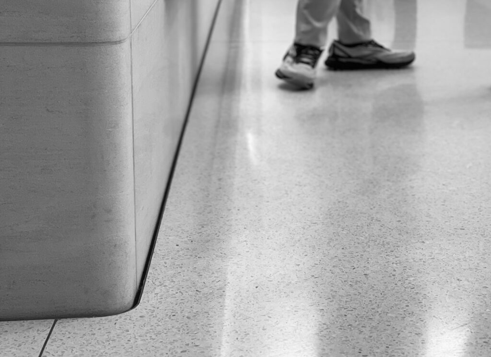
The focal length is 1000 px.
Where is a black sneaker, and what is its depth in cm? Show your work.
Position in the image: (367, 56)
Opposite edges: (328, 55), (415, 57)
Size in the image = √((415 - 328)² + (57 - 55)²) = 87 px
Actual size ≈ 29.5 cm
Distance from the camera = focal length × actual size / size in the image = 1000 × 29.5 / 87 = 339.1 cm
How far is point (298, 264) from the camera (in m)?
2.242
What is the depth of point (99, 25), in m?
1.957
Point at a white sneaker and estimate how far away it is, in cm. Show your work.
Position in the image: (299, 65)
Opposite edges: (290, 83), (310, 45)
Size in the image = √((310 - 290)² + (83 - 45)²) = 43 px
Actual size ≈ 13.6 cm
Distance from the camera = focal length × actual size / size in the image = 1000 × 13.6 / 43 = 316.3 cm
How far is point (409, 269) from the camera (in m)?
2.227
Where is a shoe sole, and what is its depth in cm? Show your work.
Position in the image: (364, 65)
Opposite edges: (325, 64), (410, 64)
Size in the image = 410 - 325 = 85 px
Actual size ≈ 28.8 cm
Distance from the camera = focal length × actual size / size in the image = 1000 × 28.8 / 85 = 338.8 cm
